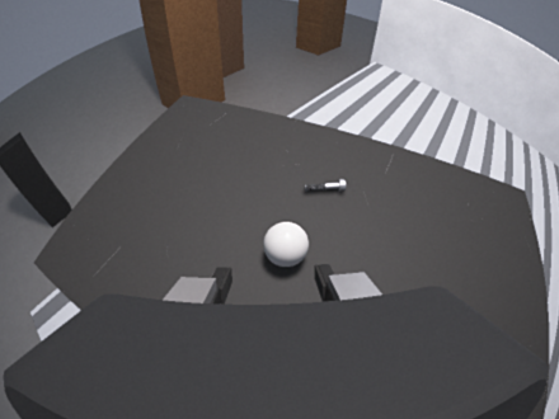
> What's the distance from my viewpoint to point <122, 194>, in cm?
~30.8 centimeters.
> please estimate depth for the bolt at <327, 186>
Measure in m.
~0.312 meters.
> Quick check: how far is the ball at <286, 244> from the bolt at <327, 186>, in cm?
~11.0 centimeters.
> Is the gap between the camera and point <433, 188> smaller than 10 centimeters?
Nope.
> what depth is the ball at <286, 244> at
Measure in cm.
~23.4 centimeters.
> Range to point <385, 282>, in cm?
~25.4 centimeters.
